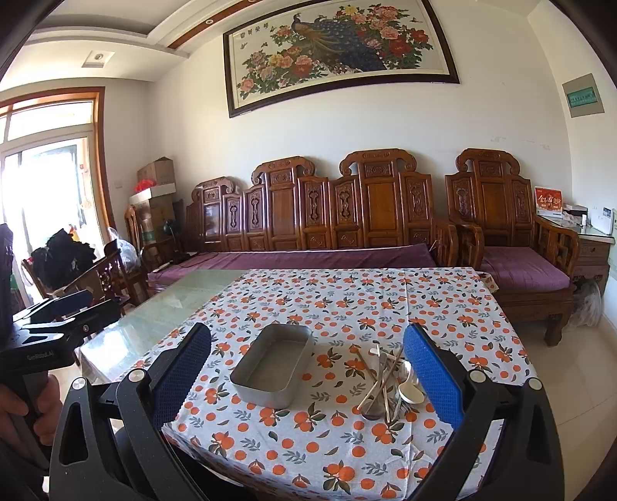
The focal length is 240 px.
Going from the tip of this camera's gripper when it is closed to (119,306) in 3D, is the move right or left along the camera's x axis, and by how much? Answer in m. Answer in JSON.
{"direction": "left", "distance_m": 0.155}

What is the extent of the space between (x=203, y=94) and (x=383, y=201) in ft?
6.236

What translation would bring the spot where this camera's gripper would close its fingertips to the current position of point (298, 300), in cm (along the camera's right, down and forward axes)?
(-3.1, 9.6, 65.5)

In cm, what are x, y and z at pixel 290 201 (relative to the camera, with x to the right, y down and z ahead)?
(-11.9, -43.0, 170.2)

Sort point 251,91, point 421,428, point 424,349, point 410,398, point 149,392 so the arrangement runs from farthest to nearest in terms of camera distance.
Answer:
point 251,91
point 410,398
point 421,428
point 424,349
point 149,392

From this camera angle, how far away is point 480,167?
46.33 inches

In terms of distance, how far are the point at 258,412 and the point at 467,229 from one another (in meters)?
1.104

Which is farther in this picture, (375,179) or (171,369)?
(375,179)

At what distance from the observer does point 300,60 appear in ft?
4.353

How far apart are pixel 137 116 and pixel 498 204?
3.526m

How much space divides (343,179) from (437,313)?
47.31 inches

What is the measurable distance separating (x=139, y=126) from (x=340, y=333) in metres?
2.938

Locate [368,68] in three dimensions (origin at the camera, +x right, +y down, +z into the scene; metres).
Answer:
(0.430, -1.337, 1.218)

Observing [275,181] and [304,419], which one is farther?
[275,181]

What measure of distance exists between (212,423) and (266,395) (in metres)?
0.130

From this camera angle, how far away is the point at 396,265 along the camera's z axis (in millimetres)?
1182

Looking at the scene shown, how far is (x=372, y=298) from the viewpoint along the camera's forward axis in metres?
0.726

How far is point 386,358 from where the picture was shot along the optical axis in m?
0.453

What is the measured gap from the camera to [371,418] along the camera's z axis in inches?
13.11

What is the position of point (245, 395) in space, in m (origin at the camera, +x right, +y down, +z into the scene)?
(-0.119, 0.259, 0.390)

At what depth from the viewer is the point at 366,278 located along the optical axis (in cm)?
86.3

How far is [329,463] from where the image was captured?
0.859 feet

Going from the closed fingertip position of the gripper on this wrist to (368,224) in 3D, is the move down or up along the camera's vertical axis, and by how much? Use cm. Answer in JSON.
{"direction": "up", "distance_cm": 27.2}

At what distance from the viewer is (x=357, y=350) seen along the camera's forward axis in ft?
1.681

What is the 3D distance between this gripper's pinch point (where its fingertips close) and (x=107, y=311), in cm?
15.9

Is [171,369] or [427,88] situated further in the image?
[427,88]

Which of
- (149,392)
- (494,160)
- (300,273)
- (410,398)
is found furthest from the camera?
(494,160)
